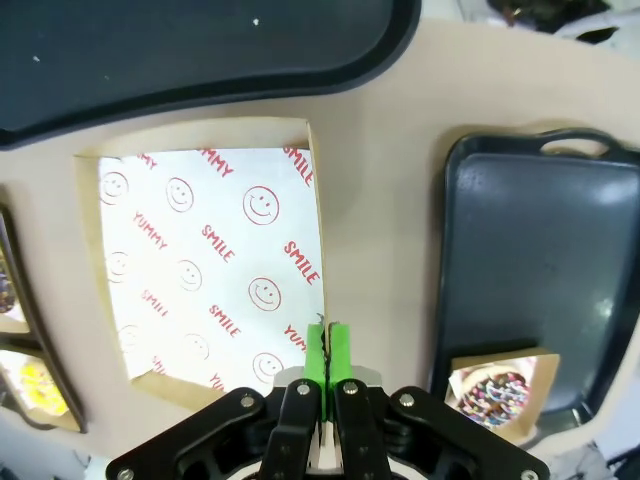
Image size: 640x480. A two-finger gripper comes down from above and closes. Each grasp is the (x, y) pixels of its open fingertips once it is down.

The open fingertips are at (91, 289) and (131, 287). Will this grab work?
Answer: Yes

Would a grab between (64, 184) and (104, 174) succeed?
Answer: No

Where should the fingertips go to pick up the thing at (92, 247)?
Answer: [[94, 285], [125, 286]]

